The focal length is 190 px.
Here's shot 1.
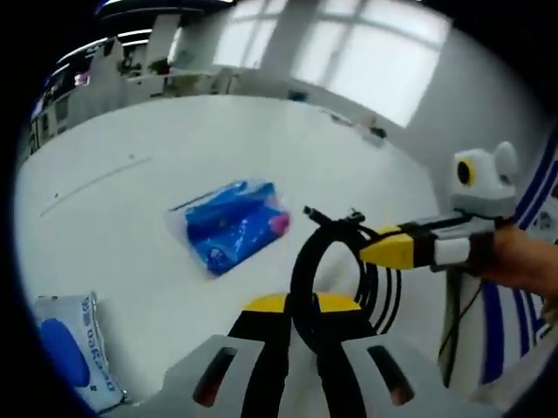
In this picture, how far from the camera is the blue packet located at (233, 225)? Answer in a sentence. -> I'd estimate 20.4 centimeters.
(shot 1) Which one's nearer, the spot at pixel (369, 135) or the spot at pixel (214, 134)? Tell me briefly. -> the spot at pixel (214, 134)
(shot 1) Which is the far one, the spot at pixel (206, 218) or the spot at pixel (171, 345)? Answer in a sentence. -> The spot at pixel (206, 218) is the farther one.
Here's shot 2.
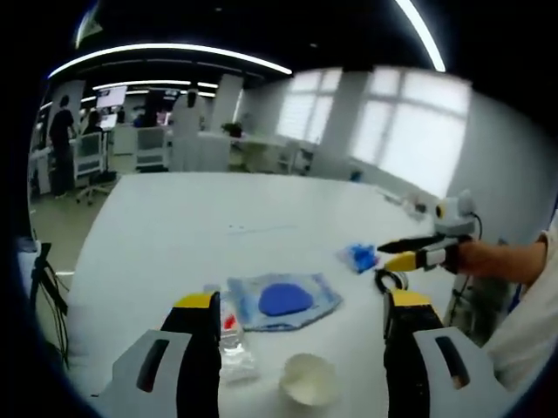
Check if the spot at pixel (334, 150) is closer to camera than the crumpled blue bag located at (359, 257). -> no
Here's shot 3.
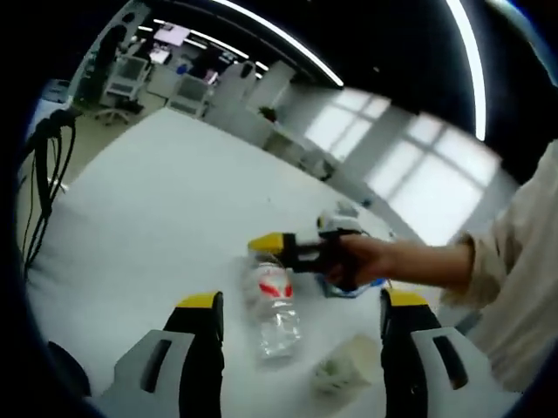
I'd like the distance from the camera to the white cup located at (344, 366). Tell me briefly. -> Depth: 15.0 centimeters.
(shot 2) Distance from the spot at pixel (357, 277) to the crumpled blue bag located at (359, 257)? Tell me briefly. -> Approximately 7.7 centimeters.
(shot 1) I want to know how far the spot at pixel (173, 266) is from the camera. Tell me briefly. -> Roughly 15.1 centimeters from the viewpoint.
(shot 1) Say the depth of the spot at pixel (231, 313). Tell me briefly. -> 14.3 centimeters, roughly.
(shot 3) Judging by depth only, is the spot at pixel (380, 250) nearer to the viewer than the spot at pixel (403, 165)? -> yes
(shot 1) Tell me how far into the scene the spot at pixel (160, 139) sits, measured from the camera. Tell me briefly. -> Looks like 30.4 centimeters.
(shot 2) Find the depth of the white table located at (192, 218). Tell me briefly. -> Somewhere near 51.0 centimeters.
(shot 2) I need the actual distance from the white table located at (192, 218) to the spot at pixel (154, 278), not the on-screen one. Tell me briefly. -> Just about 26.5 centimeters.
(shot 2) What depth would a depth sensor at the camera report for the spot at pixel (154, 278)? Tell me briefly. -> Maybe 27.7 centimeters.
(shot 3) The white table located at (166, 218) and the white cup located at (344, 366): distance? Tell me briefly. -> Approximately 32.2 centimeters.
